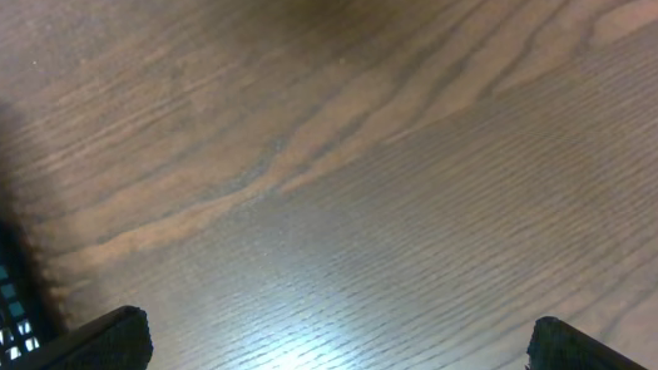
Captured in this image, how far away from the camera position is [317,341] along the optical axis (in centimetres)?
26.7

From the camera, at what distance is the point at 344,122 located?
0.869 ft

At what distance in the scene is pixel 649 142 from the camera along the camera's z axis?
0.839 feet

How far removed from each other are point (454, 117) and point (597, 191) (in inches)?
4.09

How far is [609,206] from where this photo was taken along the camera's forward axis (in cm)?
25.7

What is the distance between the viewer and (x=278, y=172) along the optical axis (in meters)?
0.27

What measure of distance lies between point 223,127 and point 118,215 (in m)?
0.09

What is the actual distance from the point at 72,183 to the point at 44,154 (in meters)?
0.03

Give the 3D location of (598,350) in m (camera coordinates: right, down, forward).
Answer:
(0.050, 0.031, 0.073)

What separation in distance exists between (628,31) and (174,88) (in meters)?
0.29

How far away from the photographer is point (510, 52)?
26.0 centimetres

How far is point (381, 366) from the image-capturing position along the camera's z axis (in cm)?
26.5

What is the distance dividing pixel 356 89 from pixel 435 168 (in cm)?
7.2

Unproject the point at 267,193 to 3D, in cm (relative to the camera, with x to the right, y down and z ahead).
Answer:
(-4.0, 0.6, 26.8)

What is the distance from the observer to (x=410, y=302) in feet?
0.86

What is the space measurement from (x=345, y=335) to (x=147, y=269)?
0.457ft

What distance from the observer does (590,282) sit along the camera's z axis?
0.26 meters

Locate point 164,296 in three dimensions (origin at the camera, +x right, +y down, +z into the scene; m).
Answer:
(-0.110, 0.075, 0.271)
